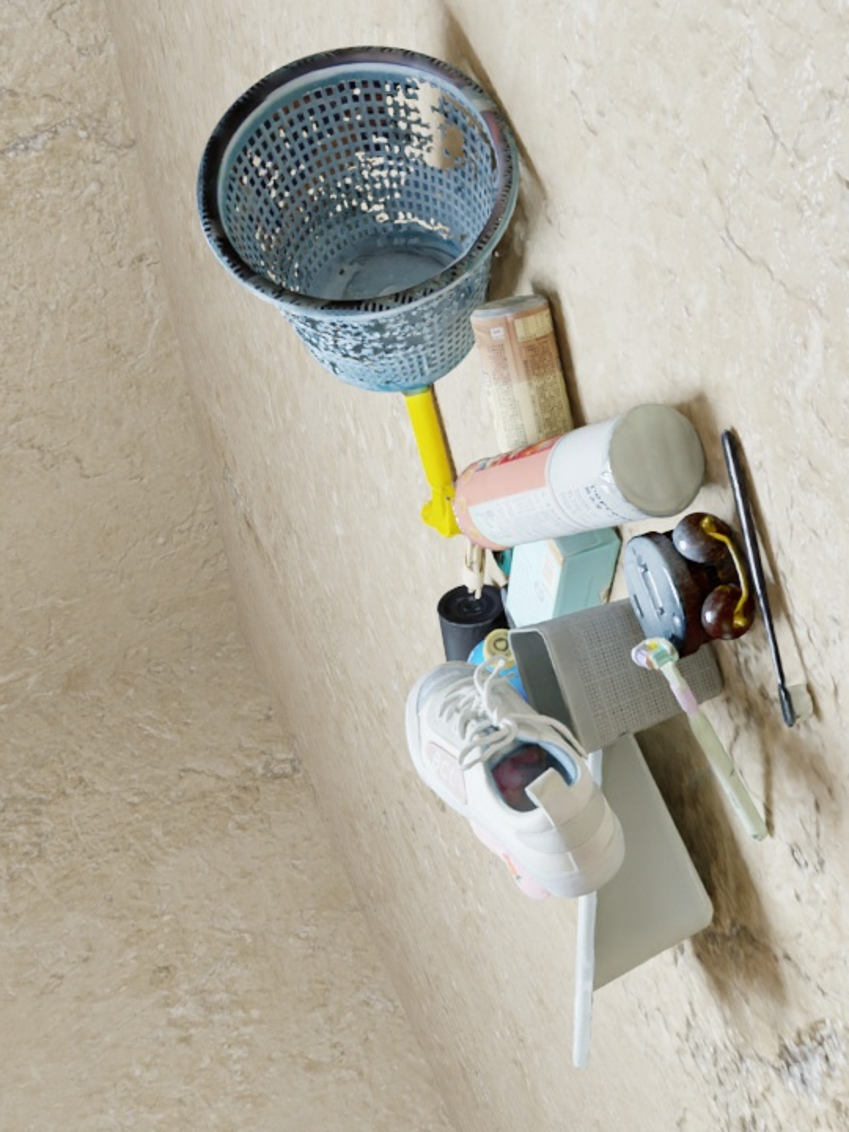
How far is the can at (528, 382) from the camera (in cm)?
106.4
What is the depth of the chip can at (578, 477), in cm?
96.1
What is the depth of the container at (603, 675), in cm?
98.2
